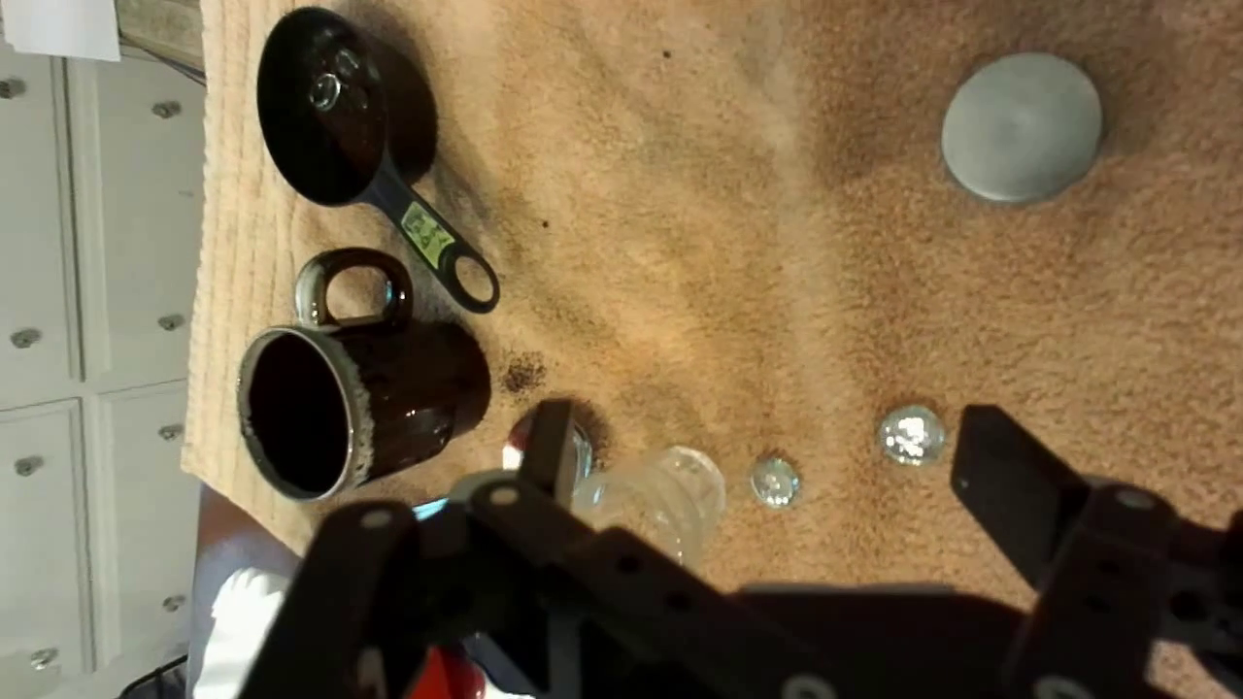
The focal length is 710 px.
Is the horizontal gap from the brown mug to the right edge bigger than half the image width?
Yes
If the robot turns its camera a little to the left, does the brown mug move toward the middle of the view?
Yes
